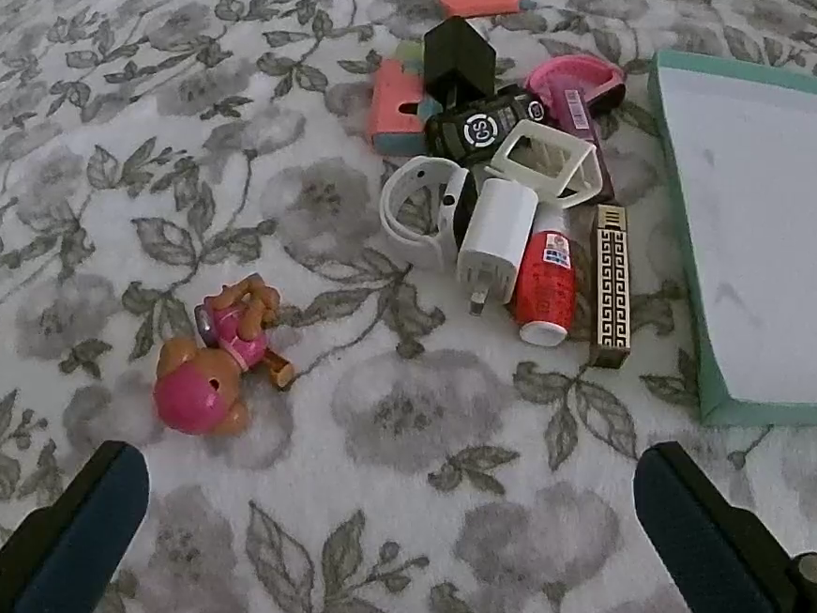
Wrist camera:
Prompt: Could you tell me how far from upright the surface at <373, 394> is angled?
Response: 90°

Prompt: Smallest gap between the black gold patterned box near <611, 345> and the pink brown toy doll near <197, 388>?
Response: 0.133 meters

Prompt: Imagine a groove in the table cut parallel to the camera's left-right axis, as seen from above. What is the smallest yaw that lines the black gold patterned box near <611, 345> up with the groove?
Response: 80°

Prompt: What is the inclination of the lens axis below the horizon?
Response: 61°

